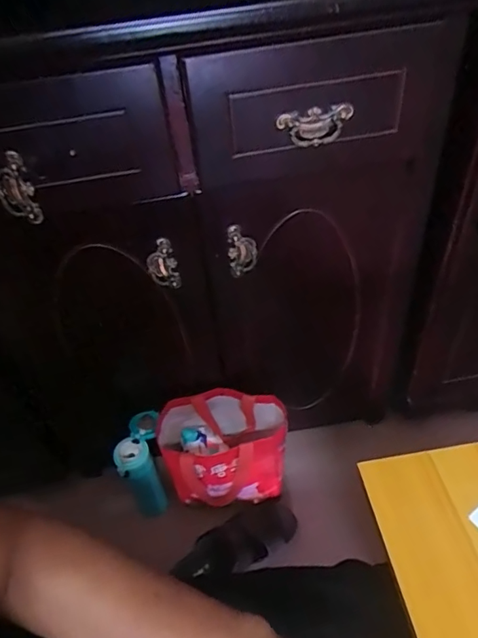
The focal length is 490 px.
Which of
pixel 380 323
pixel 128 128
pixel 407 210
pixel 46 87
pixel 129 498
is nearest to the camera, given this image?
pixel 46 87

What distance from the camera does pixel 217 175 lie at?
2.000ft

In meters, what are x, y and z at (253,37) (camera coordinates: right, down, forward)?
(0.015, -0.281, 0.493)

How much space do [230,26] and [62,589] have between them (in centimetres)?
51.0

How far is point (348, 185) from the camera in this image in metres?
0.639

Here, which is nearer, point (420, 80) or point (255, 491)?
point (420, 80)

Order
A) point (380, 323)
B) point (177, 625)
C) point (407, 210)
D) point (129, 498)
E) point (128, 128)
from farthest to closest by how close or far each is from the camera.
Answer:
1. point (129, 498)
2. point (380, 323)
3. point (407, 210)
4. point (128, 128)
5. point (177, 625)

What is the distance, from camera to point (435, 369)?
91.6 centimetres

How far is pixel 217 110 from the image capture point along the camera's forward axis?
559 millimetres

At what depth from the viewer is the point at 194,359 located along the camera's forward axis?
3.018 feet

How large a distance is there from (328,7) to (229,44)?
0.330 ft

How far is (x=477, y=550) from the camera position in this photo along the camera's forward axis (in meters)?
0.432

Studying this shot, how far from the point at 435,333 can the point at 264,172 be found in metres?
0.449

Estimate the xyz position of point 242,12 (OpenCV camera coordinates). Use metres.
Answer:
(0.003, -0.288, 0.464)

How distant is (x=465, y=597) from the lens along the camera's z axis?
408 millimetres

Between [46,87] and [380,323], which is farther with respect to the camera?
[380,323]

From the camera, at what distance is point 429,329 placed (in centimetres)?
85.4

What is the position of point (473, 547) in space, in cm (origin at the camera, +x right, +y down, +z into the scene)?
(20.6, 20.1, 43.4)

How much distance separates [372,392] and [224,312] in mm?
348

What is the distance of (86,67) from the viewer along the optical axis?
18.98 inches

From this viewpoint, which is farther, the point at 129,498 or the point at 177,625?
the point at 129,498

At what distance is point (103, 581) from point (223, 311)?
515 millimetres

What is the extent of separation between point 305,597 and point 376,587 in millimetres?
77
